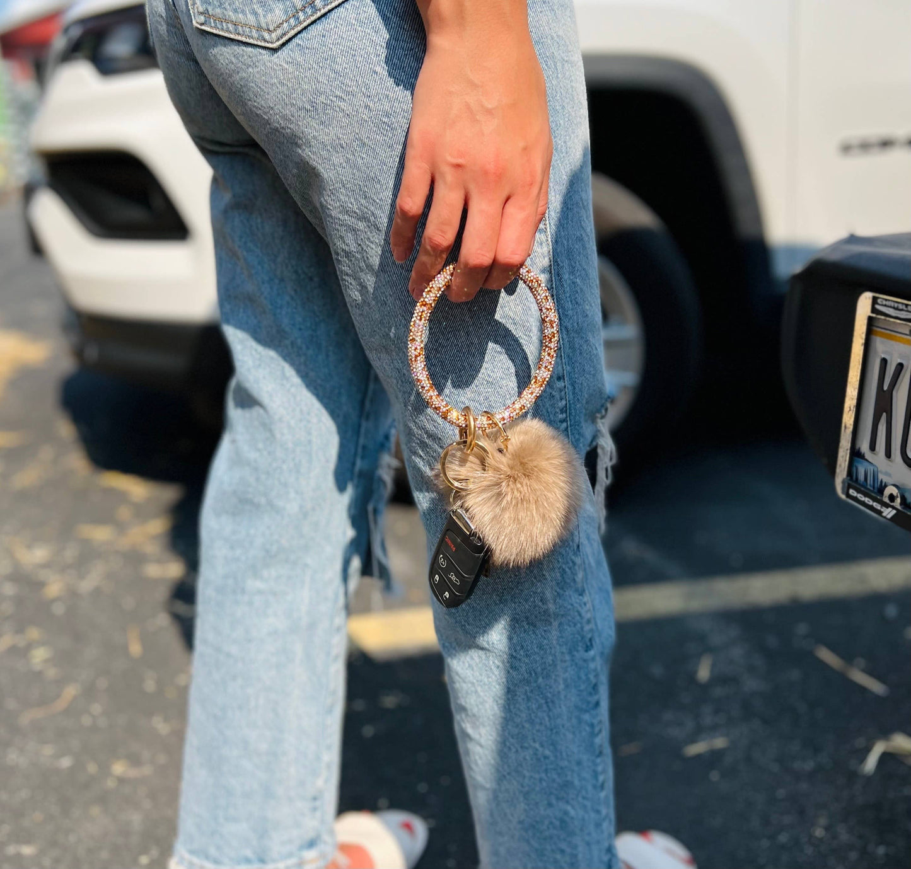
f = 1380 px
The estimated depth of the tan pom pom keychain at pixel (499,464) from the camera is 78.5 centimetres.
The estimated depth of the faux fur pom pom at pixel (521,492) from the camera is 78.4 centimetres.
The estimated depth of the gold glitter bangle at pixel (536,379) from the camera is 79.3 centimetres.
